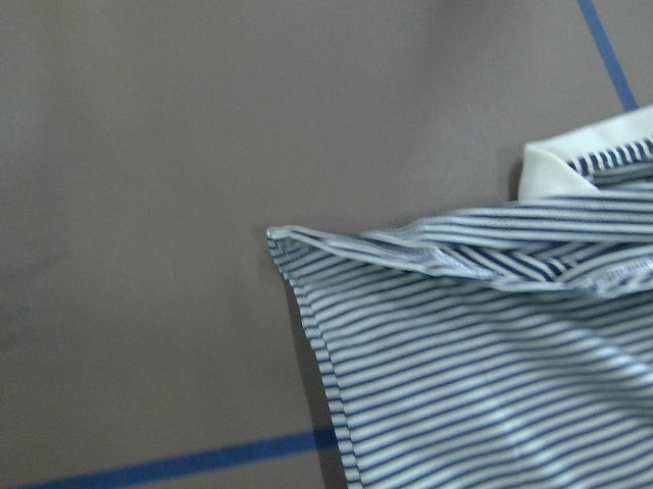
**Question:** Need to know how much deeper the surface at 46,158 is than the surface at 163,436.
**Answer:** 0.044m

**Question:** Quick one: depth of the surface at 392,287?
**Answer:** 0.260m

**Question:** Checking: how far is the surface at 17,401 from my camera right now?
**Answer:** 0.240m

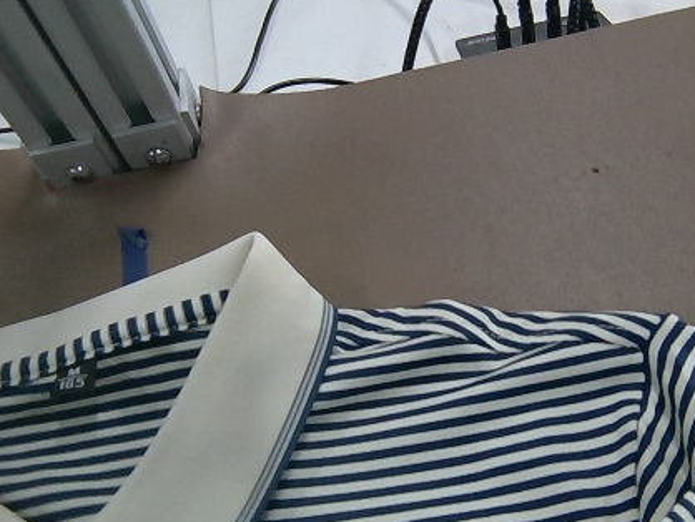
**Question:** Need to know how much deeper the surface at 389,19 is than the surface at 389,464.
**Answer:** 0.281m

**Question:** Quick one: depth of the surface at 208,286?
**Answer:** 0.279m

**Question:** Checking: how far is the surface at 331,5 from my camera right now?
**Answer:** 0.547m

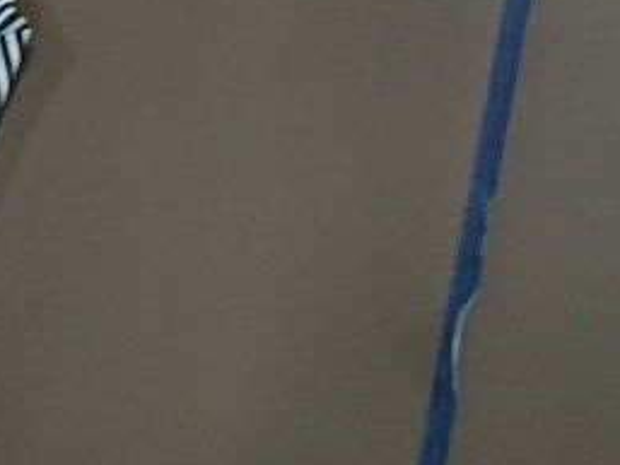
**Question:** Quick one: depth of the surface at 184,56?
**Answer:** 0.439m

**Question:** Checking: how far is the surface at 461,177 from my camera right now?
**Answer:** 0.404m

